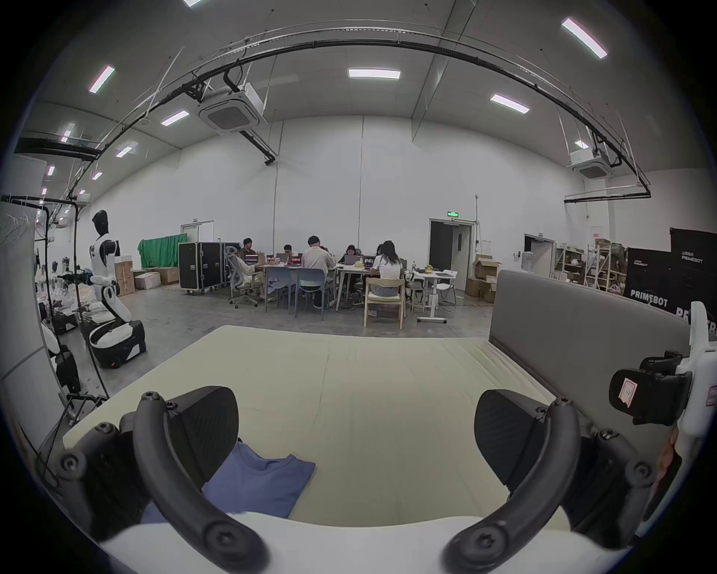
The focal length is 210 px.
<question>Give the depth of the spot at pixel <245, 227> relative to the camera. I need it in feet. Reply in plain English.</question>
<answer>The depth of the spot at pixel <245, 227> is 19 feet.</answer>
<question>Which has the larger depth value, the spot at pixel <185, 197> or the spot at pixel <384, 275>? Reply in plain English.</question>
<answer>As for the spot at pixel <185, 197> and the spot at pixel <384, 275>, the farther away is the spot at pixel <185, 197>.</answer>
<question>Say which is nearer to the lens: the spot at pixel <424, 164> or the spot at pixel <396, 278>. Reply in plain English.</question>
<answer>Of the spot at pixel <424, 164> and the spot at pixel <396, 278>, nearest the camera position is the spot at pixel <396, 278>.</answer>
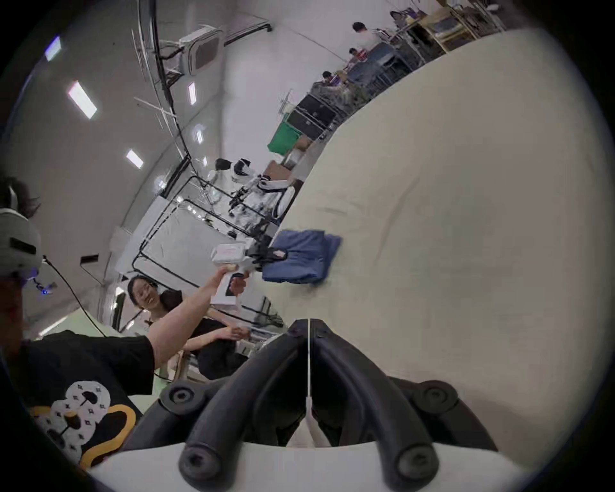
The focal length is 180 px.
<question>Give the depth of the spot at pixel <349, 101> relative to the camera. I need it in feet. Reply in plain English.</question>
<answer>The depth of the spot at pixel <349, 101> is 10 feet.</answer>
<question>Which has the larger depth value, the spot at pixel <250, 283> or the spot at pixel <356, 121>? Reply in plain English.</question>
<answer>As for the spot at pixel <250, 283> and the spot at pixel <356, 121>, the farther away is the spot at pixel <250, 283>.</answer>
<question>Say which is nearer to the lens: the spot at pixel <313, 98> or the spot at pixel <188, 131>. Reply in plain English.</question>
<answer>Of the spot at pixel <313, 98> and the spot at pixel <188, 131>, nearest the camera position is the spot at pixel <313, 98>.</answer>
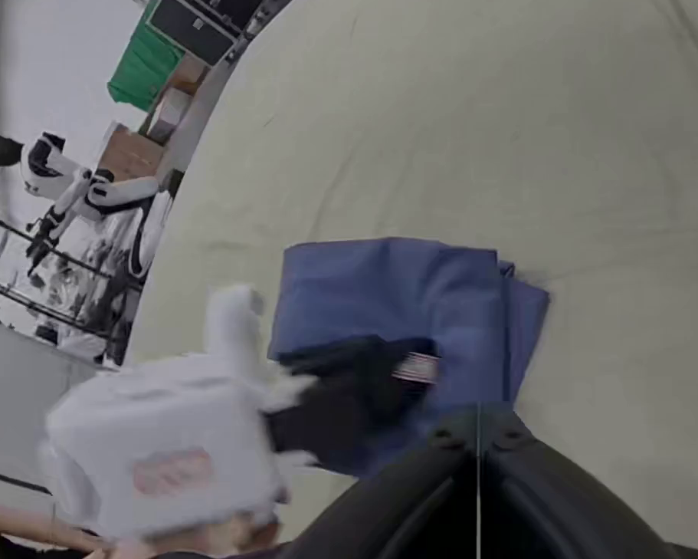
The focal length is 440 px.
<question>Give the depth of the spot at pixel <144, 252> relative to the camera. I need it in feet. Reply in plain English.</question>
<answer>The depth of the spot at pixel <144, 252> is 9 feet.</answer>
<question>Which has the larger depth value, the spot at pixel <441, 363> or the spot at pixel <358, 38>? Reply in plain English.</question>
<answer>As for the spot at pixel <441, 363> and the spot at pixel <358, 38>, the farther away is the spot at pixel <358, 38>.</answer>
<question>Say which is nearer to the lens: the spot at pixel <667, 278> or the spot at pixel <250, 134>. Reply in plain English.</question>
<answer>Of the spot at pixel <667, 278> and the spot at pixel <250, 134>, nearest the camera position is the spot at pixel <667, 278>.</answer>
